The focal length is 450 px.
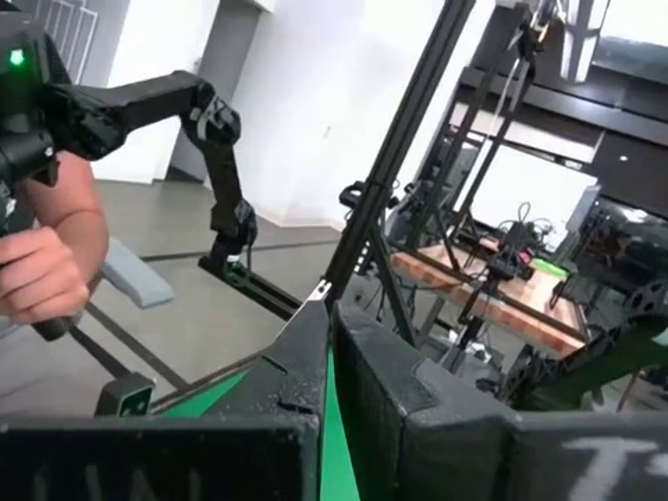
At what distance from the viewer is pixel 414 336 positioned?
870 millimetres

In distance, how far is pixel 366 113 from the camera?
16.451 feet

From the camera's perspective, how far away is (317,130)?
505.9 centimetres

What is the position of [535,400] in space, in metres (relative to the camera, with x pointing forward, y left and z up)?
(0.698, -0.298, -0.224)

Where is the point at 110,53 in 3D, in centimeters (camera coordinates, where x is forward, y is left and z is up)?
(380.3, 194.4, 171.4)

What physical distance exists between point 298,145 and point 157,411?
190.33 inches

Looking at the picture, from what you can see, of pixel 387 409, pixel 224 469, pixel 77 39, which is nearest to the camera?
pixel 224 469

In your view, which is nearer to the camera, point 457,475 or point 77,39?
point 457,475

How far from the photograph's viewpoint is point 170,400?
21.27 inches

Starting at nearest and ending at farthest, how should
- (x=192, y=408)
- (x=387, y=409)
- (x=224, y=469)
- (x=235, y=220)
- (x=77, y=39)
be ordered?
(x=224, y=469), (x=387, y=409), (x=192, y=408), (x=235, y=220), (x=77, y=39)

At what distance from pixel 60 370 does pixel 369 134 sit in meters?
4.627

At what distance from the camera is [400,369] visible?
0.072 m

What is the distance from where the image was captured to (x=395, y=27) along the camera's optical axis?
4.842 m

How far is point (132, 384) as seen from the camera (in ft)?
1.482

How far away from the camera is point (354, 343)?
0.272 feet

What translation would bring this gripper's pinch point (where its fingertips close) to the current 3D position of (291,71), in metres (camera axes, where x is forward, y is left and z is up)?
(4.990, 0.488, 2.025)

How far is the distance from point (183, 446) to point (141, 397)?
1.586 feet

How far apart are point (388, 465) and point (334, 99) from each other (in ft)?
17.196

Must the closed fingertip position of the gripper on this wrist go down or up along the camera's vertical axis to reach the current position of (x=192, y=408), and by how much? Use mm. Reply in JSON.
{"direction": "down", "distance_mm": 174}

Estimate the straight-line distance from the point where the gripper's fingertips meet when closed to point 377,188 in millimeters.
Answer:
756

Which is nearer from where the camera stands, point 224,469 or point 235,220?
point 224,469

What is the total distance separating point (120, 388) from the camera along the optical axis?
1.437 feet

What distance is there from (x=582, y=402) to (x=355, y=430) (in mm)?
684

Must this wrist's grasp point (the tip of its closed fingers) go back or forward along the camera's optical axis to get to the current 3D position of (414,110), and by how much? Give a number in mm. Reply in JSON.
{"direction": "forward", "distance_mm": 712}

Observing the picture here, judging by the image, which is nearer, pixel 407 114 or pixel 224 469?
pixel 224 469

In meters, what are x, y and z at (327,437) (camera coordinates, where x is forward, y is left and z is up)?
(0.600, 0.009, -0.248)

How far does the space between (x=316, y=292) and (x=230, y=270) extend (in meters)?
0.239
